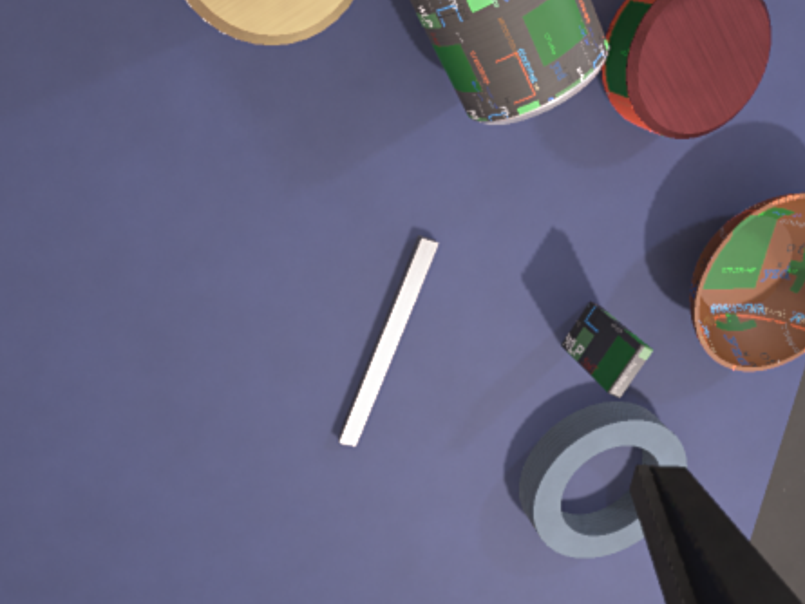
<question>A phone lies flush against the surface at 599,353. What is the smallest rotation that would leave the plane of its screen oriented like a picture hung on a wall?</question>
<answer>0°.</answer>
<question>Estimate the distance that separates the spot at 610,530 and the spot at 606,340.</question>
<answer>0.17 m.</answer>
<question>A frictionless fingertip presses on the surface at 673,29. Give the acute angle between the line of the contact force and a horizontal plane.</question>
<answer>90°.</answer>
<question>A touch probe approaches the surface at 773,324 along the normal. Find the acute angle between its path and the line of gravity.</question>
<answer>51°.</answer>
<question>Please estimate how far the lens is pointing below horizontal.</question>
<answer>60°.</answer>
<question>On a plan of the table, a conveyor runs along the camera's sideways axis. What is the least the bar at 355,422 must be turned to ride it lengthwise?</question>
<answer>68°.</answer>
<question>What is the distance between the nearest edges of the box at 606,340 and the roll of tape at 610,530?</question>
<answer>0.05 m.</answer>
